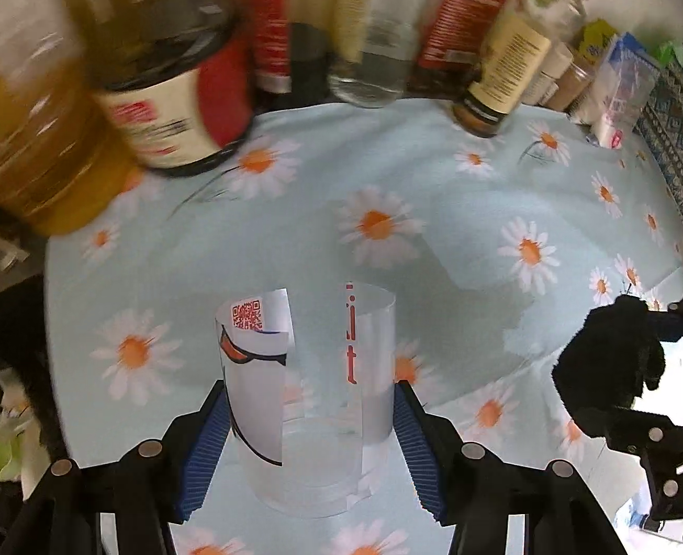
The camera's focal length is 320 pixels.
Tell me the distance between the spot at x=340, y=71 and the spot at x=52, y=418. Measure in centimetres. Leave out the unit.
35.0

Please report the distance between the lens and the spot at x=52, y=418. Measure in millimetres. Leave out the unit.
155

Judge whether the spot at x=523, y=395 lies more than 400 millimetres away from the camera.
no

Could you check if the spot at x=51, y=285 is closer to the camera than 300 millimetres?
yes

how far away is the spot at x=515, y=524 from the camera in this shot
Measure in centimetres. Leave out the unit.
17.2

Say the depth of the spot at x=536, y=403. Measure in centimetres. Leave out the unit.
19.9

